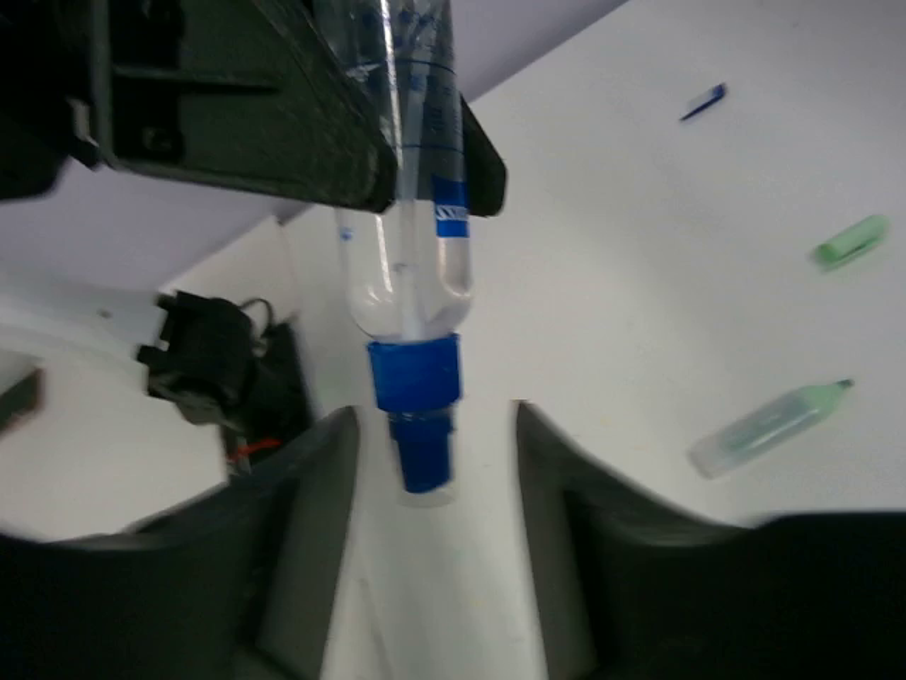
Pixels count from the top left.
Question: How far back from the lens is the pale-green marker located at (x=800, y=410)?
Answer: 34.1 centimeters.

Question: How far sideways must you move the gripper to be aligned with the pale-green marker located at (x=800, y=410)?
Answer: Right 21.8 centimeters.

